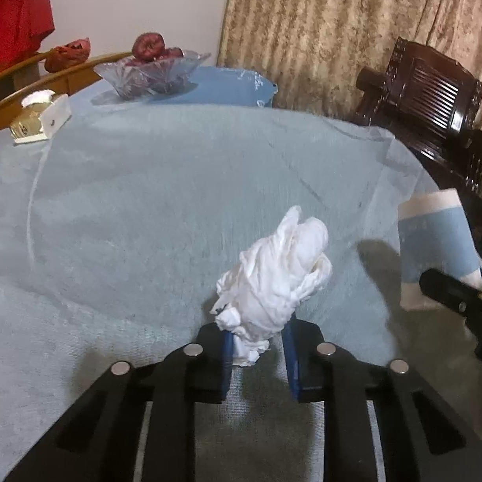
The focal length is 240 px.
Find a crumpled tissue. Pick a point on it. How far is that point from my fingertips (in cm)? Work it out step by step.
Where the fingertips would meet: pixel (258, 303), depth ~ 13.1 cm
Crumpled tissue: pixel (278, 276), depth ~ 9.3 cm
Forward = object depth - fingertip depth = 9.3 - 13.1 = -3.8 cm
Right of the fingertips ~ 0.8 cm
Down from the fingertips ~ -2.1 cm
Straight-line distance = sqrt(forward**2 + right**2 + down**2) = sqrt((-3.8)**2 + 0.8**2 + (-2.1)**2) = 4.4 cm
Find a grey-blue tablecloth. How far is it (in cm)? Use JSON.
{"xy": [132, 217], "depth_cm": 17.8}
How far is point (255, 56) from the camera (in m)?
1.693
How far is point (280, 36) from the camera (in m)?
1.483
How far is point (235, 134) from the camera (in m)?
0.286
